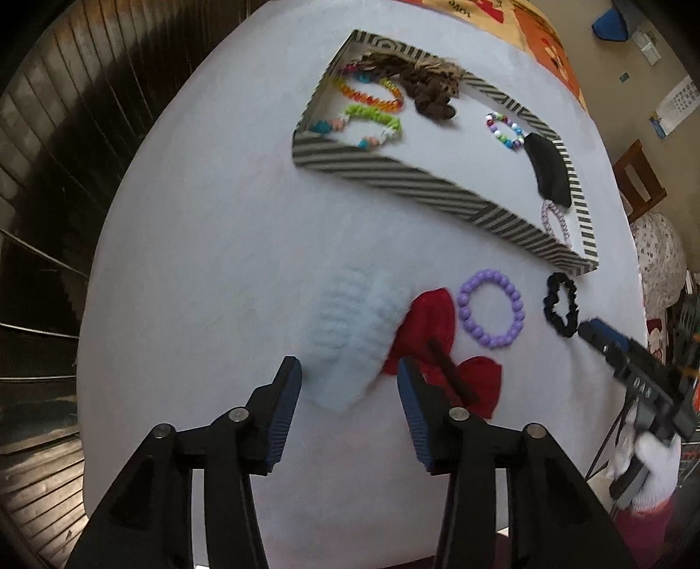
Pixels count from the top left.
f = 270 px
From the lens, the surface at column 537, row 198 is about 246 mm away.
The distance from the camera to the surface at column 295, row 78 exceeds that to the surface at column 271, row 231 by 36 mm.
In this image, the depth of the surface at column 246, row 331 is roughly 150 mm.
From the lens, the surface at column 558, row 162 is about 235 mm away.
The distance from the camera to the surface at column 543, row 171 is 241 mm.
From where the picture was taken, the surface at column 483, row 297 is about 194 mm away.
